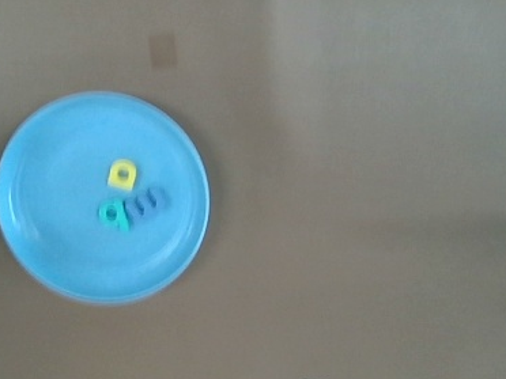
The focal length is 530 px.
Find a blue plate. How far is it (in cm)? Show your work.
Position in the image: (98, 241)
Opposite edges: (102, 93), (102, 303)
Apparent size = 303 - 93 = 210 px
Actual size ≈ 20.0 cm
Distance = focal length × actual size / apparent size = 530 × 20.0 / 210 = 50.5 cm
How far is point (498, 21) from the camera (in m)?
0.464
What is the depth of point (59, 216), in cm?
51.0
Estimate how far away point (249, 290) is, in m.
0.527
